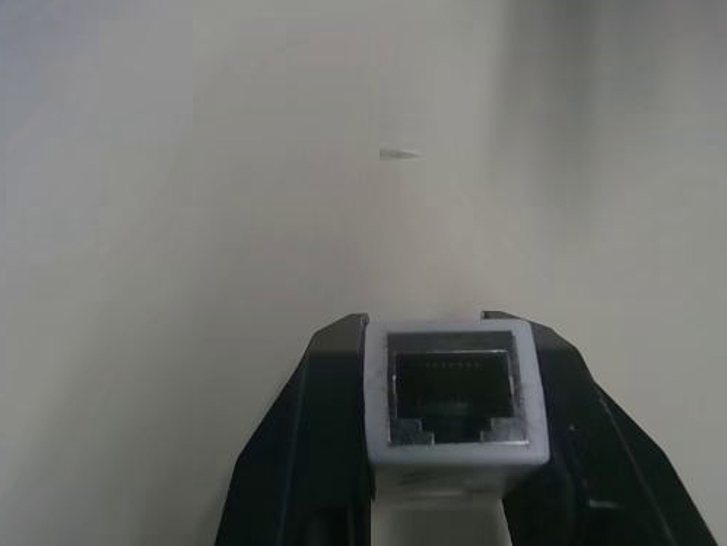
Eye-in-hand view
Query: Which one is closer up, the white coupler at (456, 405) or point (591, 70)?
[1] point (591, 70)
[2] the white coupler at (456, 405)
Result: 2
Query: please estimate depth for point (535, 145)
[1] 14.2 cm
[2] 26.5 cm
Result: 1
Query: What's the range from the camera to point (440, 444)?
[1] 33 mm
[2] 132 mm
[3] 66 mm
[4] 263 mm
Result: 3
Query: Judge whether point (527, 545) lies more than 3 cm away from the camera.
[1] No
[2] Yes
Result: 2
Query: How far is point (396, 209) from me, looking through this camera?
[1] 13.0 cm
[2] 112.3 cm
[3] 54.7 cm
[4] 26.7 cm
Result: 1
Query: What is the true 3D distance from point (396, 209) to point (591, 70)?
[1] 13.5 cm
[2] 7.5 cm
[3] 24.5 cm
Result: 2
